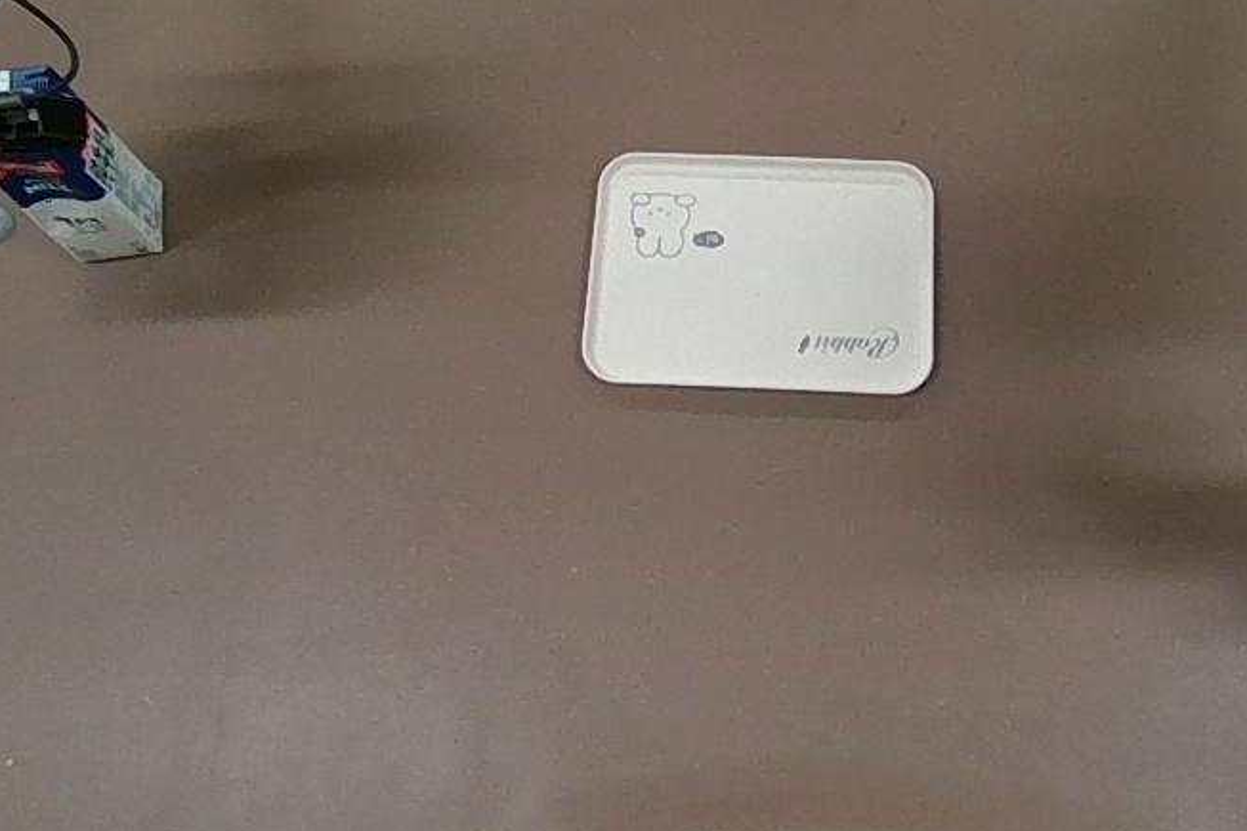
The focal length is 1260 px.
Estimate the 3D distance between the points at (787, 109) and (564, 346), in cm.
30.6
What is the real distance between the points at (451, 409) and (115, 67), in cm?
49.3
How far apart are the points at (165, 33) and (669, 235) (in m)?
0.55
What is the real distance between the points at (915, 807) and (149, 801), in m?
0.60
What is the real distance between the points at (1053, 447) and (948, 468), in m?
0.09
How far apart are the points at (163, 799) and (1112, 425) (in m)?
0.82
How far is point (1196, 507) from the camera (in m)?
1.05
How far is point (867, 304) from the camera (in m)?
1.12
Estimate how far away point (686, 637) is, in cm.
102.8
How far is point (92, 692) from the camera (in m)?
1.02
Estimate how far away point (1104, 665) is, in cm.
100.6
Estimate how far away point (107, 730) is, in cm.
100.7
